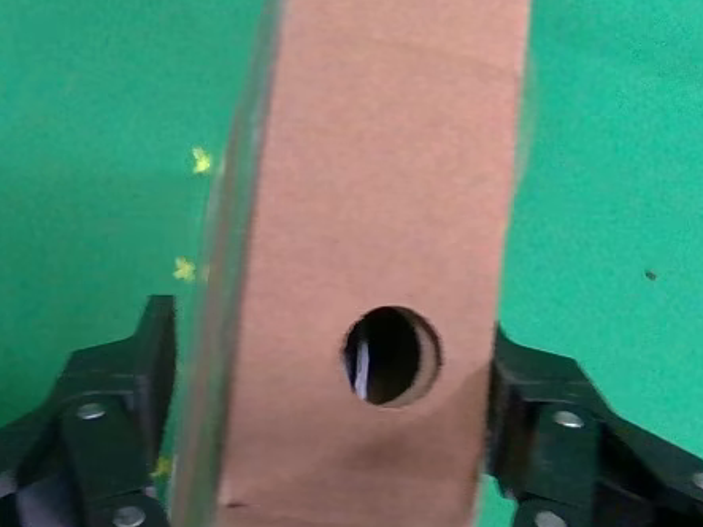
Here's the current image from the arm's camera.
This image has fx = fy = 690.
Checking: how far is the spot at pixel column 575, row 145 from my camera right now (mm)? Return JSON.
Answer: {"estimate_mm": 404}
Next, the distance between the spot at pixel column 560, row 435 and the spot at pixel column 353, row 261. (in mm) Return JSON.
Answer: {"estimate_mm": 46}
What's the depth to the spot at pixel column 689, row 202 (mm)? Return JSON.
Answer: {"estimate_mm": 412}
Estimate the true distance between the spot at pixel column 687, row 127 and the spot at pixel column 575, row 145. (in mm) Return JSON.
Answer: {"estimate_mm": 68}
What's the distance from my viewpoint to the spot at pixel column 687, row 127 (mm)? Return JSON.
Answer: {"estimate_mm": 417}
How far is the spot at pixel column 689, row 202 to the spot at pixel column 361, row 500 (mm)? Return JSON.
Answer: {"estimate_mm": 353}
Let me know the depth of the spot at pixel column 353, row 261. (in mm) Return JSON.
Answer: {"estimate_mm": 127}
